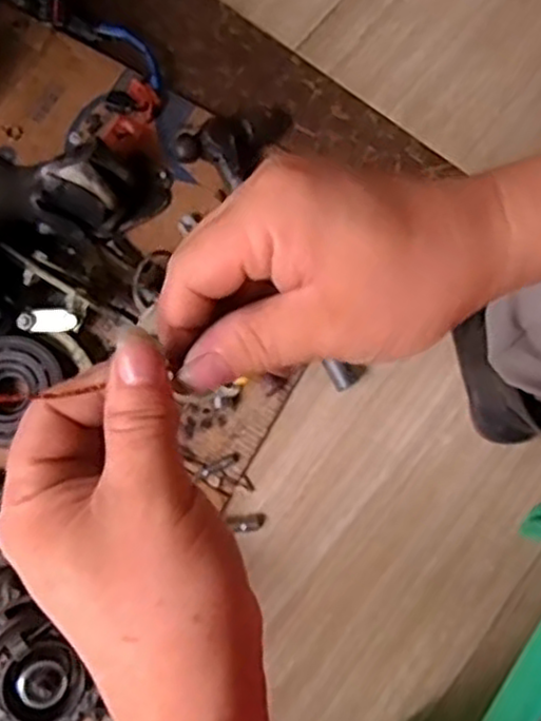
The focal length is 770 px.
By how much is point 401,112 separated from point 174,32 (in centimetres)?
29.1

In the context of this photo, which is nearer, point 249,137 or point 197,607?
point 197,607

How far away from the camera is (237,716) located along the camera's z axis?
23.8 cm

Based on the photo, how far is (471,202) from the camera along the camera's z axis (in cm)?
26.2

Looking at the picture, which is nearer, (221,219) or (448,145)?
(221,219)

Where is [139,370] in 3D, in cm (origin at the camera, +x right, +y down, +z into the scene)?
(-4.3, 0.3, 25.3)

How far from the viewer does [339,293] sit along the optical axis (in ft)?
0.821

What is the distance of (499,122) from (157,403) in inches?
31.44

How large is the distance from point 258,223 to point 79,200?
0.606 metres

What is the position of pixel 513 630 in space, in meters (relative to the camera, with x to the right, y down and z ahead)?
(0.243, 0.272, 0.791)

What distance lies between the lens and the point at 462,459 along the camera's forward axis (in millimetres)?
838

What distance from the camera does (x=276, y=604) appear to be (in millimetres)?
774

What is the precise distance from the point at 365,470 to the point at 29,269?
1.325ft

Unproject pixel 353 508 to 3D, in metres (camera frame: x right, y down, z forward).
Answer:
(0.086, 0.154, 0.812)

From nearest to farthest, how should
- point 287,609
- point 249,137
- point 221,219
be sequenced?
point 221,219, point 287,609, point 249,137

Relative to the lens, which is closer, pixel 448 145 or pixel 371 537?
pixel 371 537

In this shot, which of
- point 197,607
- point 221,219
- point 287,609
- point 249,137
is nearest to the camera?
point 197,607

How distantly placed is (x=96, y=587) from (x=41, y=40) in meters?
0.832

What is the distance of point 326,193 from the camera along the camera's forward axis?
0.806 feet

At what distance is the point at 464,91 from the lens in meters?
0.937

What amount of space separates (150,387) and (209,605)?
0.233ft

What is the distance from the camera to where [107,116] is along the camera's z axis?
0.878m

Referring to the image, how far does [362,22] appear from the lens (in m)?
0.948
